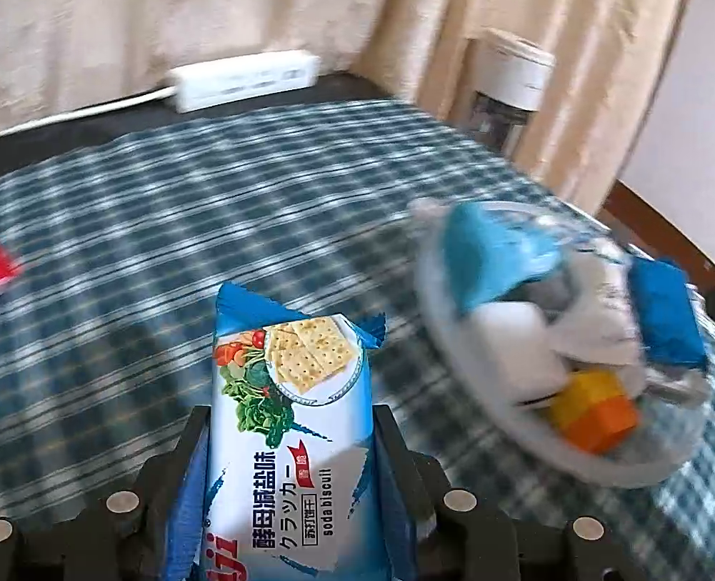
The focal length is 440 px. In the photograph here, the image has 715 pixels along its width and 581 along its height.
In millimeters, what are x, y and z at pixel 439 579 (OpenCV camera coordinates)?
(16, 49, 64)

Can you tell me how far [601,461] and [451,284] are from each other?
12.4 centimetres

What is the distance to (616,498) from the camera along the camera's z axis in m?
0.198

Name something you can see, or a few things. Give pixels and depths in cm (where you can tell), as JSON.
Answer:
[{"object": "blue soda biscuit pack", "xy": [293, 466], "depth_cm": 9.8}, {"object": "clear plastic bowl", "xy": [600, 469]}]

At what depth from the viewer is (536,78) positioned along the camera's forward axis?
0.571 metres

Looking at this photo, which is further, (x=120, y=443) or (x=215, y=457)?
(x=120, y=443)

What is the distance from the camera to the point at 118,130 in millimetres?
358

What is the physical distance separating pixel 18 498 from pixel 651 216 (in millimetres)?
2817

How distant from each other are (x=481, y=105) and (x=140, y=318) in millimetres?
597

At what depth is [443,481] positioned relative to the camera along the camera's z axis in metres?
0.086

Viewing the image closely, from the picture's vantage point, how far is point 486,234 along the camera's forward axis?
0.779 feet

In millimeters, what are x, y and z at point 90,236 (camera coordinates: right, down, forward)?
(-177, -38, 255)

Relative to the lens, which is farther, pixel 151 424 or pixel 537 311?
pixel 537 311

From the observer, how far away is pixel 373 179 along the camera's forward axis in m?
0.370

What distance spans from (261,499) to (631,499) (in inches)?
8.84

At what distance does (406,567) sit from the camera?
0.070m

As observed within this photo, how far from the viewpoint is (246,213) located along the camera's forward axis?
0.302m

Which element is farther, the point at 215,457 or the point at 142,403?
the point at 142,403
